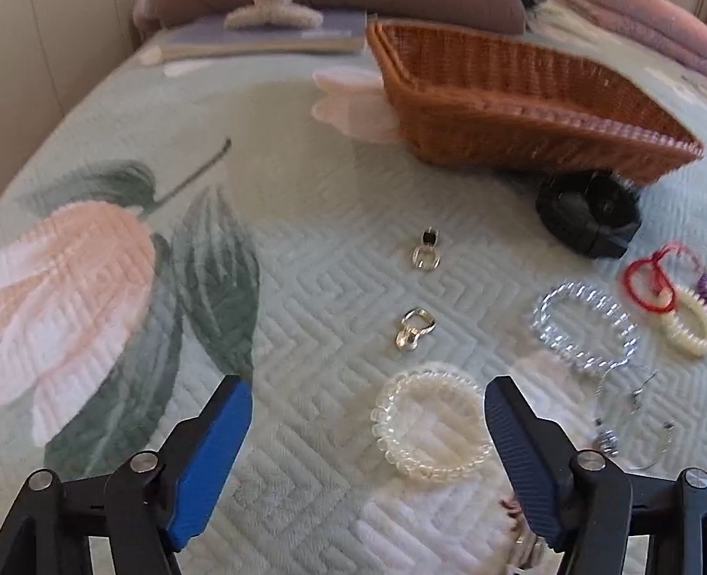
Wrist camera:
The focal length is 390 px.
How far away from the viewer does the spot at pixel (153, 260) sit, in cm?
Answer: Close to 20.4 centimeters.
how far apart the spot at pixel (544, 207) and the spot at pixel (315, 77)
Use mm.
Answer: 256 millimeters or so.
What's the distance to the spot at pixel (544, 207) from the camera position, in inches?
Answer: Looks like 9.1 inches.
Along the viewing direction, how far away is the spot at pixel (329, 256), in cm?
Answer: About 21.2 centimeters.
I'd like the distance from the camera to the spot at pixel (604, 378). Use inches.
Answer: It's about 6.8 inches away.
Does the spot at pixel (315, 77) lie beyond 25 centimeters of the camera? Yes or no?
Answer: yes
